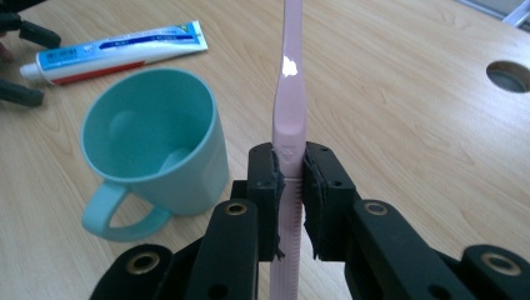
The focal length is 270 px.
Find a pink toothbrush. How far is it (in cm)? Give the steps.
Location: (290, 94)
Edges: (272, 149), (303, 150)
Span in pixels = √((303 - 272)² + (150 - 149)²) = 31 px
Physical span ≈ 1.1 cm
Depth = focal length · physical span / span in pixels = 270 · 1.1 / 31 = 9.6 cm
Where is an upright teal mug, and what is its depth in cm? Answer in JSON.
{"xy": [155, 144], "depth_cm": 24.5}
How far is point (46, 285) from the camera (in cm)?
22.0
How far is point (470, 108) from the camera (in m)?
0.286
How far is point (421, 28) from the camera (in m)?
0.349
